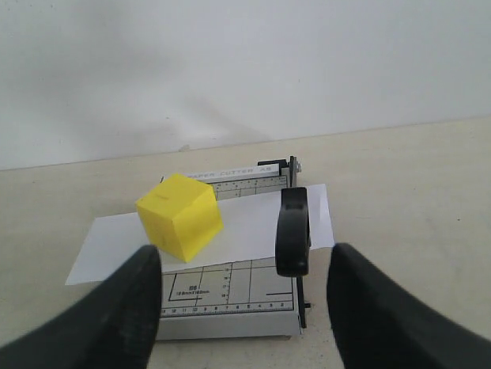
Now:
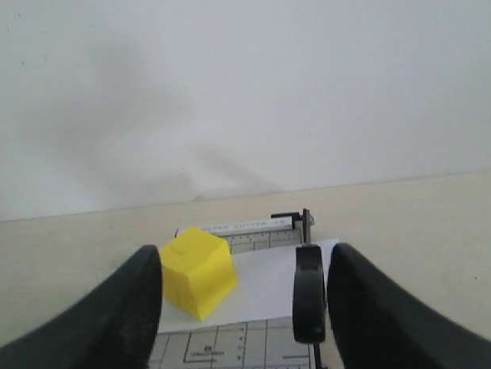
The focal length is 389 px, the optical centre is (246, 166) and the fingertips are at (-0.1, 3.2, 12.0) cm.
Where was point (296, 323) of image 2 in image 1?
[279, 258]
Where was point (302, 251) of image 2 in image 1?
[287, 191]
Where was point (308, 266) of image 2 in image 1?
[293, 205]
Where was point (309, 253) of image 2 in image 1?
[294, 193]
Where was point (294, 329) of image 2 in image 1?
[277, 265]
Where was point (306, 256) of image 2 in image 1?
[291, 195]
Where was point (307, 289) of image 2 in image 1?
[291, 226]
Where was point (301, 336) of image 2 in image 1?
[284, 270]
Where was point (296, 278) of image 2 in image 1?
[280, 217]
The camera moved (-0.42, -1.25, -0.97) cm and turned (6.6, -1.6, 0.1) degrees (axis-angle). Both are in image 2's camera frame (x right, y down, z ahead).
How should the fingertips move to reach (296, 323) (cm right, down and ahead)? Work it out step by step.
In image 1: (279, 258)
Lens distortion: small
With the camera's turn undone = (279, 258) rotated by (-6.6, 1.6, -0.1) degrees = (292, 307)
Shift in y = 307 - 323 = -16 px
Pixels from centre = 307 - 166 = 141 px
Depth = (focal length × move down - pixels from centre × move ahead) / shift = (389 × (-1.25) - 141 × (-0.97)) / (-16) = (-486.25 - (-136.77)) / (-16) = -349.48 / (-16) = 21.8 cm
Right of the camera = (x - centre x) × depth / focal length = (296 - 246) × 21.8 / 389 = 2.8 cm
Down from the camera = (y - centre y) × depth / focal length = (323 - 166) × 21.8 / 389 = 8.8 cm
Offset = (right, down, depth) - fingertips = (2.8, 8.8, 21.8) - (-0.1, 3.2, 12.0) = (2.9, 5.6, 9.8) cm
If I closed now, would that point be between the fingertips? no
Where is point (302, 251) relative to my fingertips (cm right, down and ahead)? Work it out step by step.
In image 1: (287, 191)
Lens distortion: small
With the camera's turn undone = (287, 191) rotated by (-6.6, 1.6, -0.1) degrees = (299, 237)
Shift in y = 237 - 251 = -14 px
Pixels from centre = 237 - 166 = 71 px
Depth = (focal length × move down - pixels from centre × move ahead) / shift = (389 × (-1.25) - 71 × (-0.97)) / (-14) = (-486.25 - (-68.87)) / (-14) = -417.38 / (-14) = 29.8 cm
Right of the camera = (x - centre x) × depth / focal length = (302 - 246) × 29.8 / 389 = 4.3 cm
Down from the camera = (y - centre y) × depth / focal length = (251 - 166) × 29.8 / 389 = 6.5 cm
Offset = (right, down, depth) - fingertips = (4.3, 6.5, 29.8) - (-0.1, 3.2, 12.0) = (4.4, 3.3, 17.8) cm
If I closed now, would that point be between the fingertips? no
